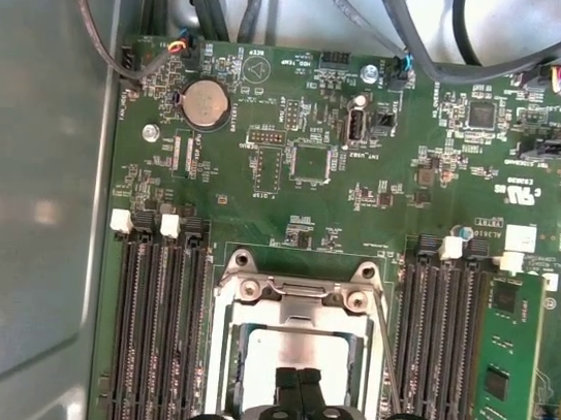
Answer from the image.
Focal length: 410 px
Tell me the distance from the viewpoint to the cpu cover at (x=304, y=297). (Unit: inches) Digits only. 6.9
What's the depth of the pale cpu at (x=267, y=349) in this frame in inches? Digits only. 6.7
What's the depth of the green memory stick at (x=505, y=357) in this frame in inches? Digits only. 6.2
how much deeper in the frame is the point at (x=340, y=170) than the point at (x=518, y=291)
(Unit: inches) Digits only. 1.1
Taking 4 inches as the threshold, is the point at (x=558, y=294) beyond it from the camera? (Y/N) Y
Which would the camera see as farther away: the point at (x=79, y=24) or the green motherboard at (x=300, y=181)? green motherboard at (x=300, y=181)
